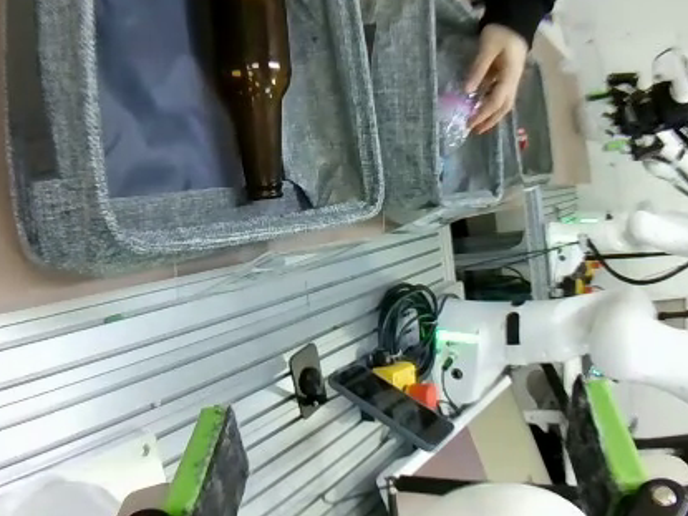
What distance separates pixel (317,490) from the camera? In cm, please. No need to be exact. I'd estimate 74 cm.
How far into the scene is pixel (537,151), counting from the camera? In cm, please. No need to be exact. Pixel (537,151) sits about 103 cm away.
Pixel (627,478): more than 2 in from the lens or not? yes
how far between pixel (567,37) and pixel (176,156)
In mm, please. My estimate is 3190 mm.
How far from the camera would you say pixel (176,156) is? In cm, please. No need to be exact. It's roughly 38 cm from the lens.
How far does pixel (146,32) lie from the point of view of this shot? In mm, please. About 359 mm.
